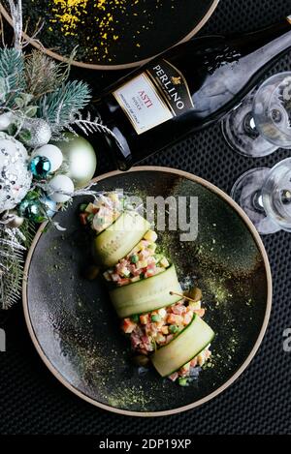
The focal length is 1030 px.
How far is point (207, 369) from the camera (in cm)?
127.3
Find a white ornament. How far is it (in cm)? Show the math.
Location: (50, 156)
Endpoints: (41, 147), (61, 164)
Span in pixels = √((61 − 41)² + (164 − 147)²) = 26 px
Actual span ≈ 2.7 cm
Depth = focal length × actual span ÷ span in pixels = 1030 × 2.7 ÷ 26 = 107.0 cm
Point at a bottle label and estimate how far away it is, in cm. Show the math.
Location: (154, 96)
Endpoints: (125, 112), (184, 79)
Span in pixels = √((184 − 125)² + (112 − 79)²) = 68 px
Actual span ≈ 7.7 cm
Depth = focal length × actual span ÷ span in pixels = 1030 × 7.7 ÷ 68 = 116.6 cm
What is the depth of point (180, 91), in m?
1.17
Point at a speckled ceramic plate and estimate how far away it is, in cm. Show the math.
Location: (95, 322)
Endpoints: (37, 348), (264, 251)
Span in pixels = √((264 − 37)² + (348 − 251)²) = 247 px
Actual span ≈ 30.1 cm
Depth = focal length × actual span ÷ span in pixels = 1030 × 30.1 ÷ 247 = 125.5 cm
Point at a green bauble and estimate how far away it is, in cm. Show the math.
Location: (78, 160)
Endpoints: (71, 133), (84, 185)
Span in pixels = √((84 − 71)² + (185 − 133)²) = 54 px
Actual span ≈ 6.0 cm
Depth = focal length × actual span ÷ span in pixels = 1030 × 6.0 ÷ 54 = 114.4 cm
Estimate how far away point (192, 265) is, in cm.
126.8
